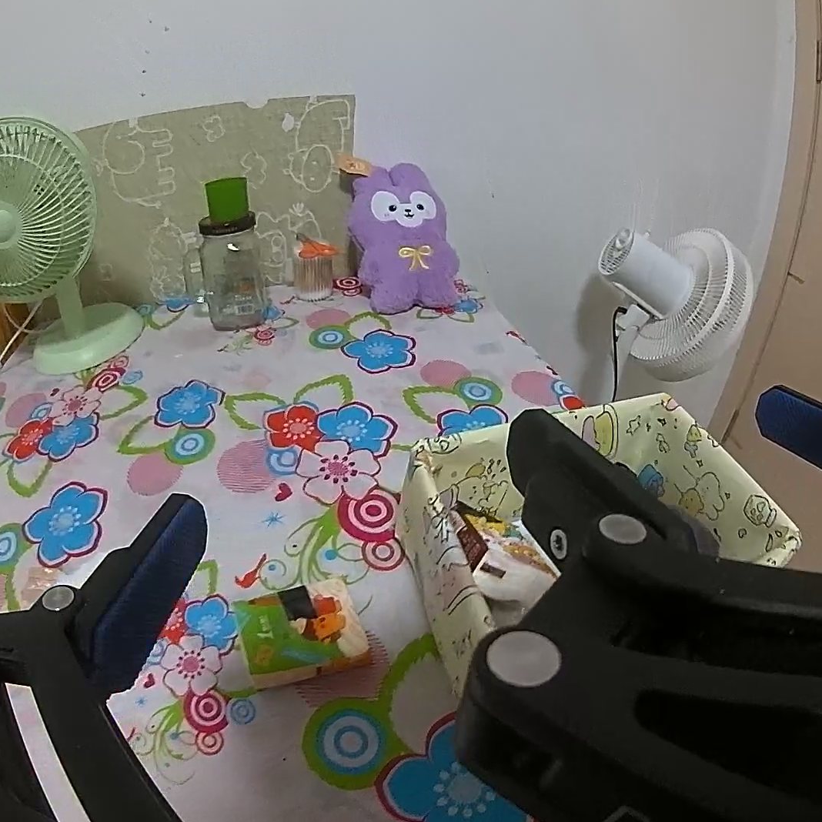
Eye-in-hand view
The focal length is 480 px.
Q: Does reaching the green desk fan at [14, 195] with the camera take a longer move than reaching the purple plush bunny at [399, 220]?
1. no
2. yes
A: 1
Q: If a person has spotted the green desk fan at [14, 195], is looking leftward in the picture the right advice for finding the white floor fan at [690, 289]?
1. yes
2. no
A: 2
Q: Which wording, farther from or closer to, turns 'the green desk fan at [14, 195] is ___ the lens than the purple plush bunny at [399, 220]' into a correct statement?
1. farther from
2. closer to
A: 2
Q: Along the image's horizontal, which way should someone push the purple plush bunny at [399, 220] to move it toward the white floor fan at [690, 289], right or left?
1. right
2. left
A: 1
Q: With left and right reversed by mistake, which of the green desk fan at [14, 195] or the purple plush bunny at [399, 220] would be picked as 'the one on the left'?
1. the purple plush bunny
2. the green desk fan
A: 1
